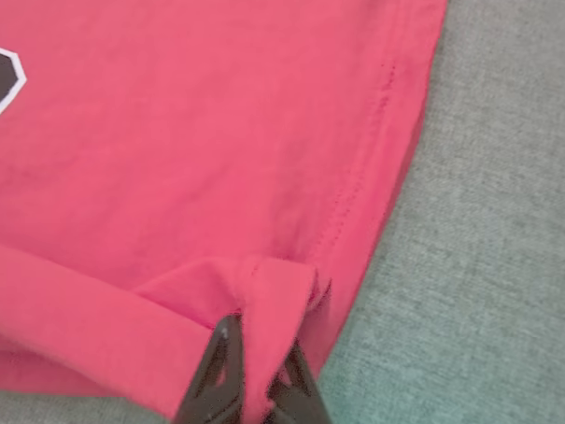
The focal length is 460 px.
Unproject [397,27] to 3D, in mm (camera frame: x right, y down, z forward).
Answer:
(40, -64, 180)

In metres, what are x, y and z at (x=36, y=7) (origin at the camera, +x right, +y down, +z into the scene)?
(-0.097, -0.081, 0.189)

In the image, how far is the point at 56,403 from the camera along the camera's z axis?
12.3 centimetres

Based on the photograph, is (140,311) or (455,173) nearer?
(140,311)

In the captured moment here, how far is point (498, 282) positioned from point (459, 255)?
0.044 feet

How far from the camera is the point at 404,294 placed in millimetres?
135

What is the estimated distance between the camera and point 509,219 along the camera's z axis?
0.146 m

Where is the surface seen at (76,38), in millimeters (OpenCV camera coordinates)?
(-78, -65, 180)

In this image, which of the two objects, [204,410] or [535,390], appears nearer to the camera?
[204,410]

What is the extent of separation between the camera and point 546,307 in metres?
0.134

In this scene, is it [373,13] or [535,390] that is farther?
[373,13]

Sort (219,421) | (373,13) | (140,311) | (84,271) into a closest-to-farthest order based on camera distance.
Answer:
(219,421) → (140,311) → (84,271) → (373,13)

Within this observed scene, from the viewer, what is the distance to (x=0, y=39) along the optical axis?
0.181 m

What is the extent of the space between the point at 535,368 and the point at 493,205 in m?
0.050

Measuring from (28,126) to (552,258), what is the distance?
17.4cm

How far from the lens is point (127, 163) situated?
0.500 feet

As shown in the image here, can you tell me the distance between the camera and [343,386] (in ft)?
0.406

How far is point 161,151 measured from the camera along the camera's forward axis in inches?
6.08

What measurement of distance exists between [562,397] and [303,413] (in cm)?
9.0

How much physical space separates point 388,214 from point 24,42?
150 mm

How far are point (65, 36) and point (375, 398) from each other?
169 mm

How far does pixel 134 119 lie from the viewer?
16.1 centimetres

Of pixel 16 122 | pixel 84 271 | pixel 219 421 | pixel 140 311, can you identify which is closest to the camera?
pixel 219 421
